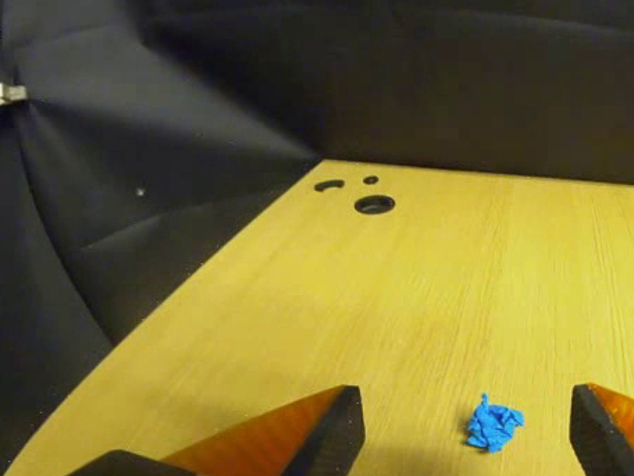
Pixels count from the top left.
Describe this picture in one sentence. A gripper with orange and black fingers is over a light wooden table with a small crumpled blue item on it, and dark sheeting hangs around the table.
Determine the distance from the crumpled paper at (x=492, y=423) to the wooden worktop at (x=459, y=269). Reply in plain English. Looks like 20.0 cm.
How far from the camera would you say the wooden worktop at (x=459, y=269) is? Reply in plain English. Its depth is about 42.5 cm.
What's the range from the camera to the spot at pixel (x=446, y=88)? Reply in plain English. It's 50.6 cm away.
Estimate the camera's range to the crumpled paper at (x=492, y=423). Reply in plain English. That's 26.1 cm.
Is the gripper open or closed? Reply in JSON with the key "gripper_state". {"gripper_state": "open"}
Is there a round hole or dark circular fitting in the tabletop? Yes, there is a dark round one toward the far end of the tabletop.
